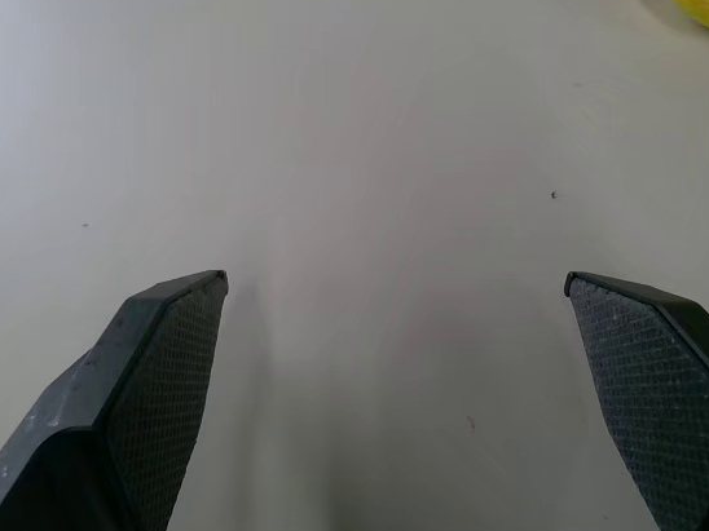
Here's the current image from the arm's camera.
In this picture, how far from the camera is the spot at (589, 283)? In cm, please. Its depth is about 9.5 cm.
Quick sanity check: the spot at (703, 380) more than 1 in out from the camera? Yes.
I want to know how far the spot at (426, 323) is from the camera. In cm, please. Depth: 11.3 cm.
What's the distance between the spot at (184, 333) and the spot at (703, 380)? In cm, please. About 7.2 cm apart.
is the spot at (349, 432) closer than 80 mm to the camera No.
